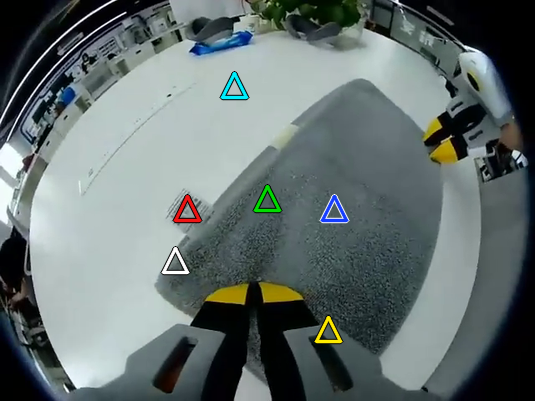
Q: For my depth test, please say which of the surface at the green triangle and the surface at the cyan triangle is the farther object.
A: the surface at the cyan triangle
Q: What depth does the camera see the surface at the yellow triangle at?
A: 55 millimeters
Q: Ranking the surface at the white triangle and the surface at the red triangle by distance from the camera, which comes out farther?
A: the surface at the red triangle
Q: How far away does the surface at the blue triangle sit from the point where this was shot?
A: 130 millimeters
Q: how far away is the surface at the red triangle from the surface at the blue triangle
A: 129 millimeters
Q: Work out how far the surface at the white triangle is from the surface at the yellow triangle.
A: 112 millimeters
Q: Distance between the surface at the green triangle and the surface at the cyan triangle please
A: 214 millimeters
